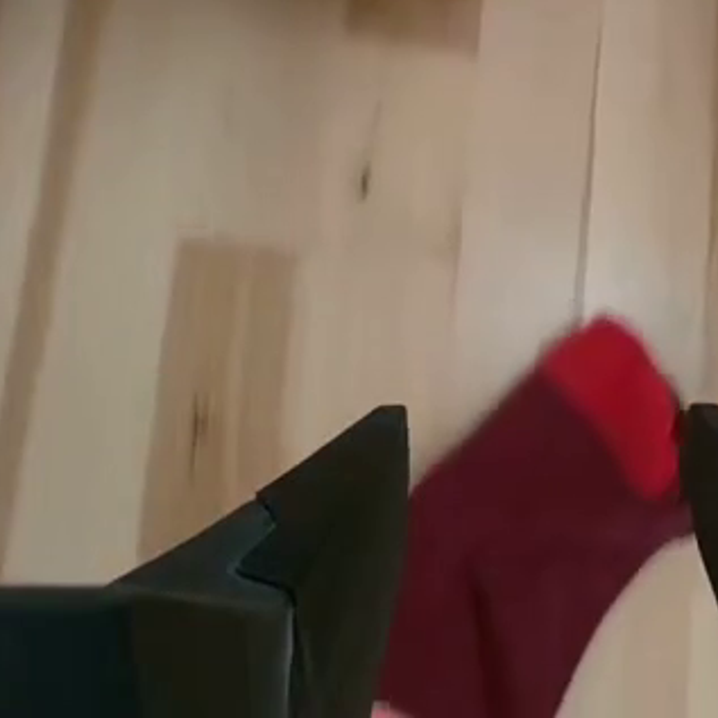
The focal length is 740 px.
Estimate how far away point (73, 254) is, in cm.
22.6
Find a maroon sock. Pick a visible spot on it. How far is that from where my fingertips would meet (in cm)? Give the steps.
Where the fingertips would meet: at (543, 440), depth ≈ 10.9 cm
Maroon sock: at (544, 510), depth ≈ 23.8 cm
Forward = object depth − fingertip depth = 23.8 − 10.9 = 12.9 cm
Right of the fingertips ≈ 1.3 cm
Down from the fingertips ≈ 4.5 cm
Distance = √(forward² + right² + down²) = √(12.9² + 1.3² + 4.5²) = 13.7 cm
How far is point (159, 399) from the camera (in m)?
0.224
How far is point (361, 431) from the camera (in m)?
0.095
